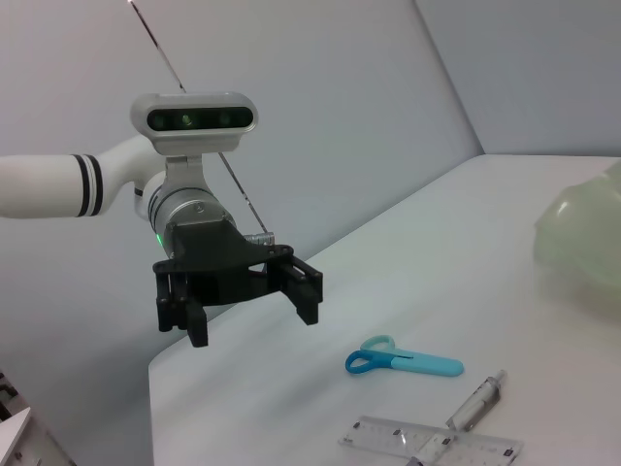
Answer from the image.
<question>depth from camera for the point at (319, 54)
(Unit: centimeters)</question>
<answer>approximately 86.0 centimeters</answer>
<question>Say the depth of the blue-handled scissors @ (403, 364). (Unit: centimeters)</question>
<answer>approximately 49.4 centimeters</answer>
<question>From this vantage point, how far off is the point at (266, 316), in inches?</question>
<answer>approximately 30.3 inches</answer>
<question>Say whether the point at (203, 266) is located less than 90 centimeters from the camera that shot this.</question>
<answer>yes</answer>
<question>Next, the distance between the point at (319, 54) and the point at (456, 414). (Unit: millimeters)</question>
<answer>approximately 604 millimeters</answer>
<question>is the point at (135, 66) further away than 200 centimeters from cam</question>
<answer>no</answer>
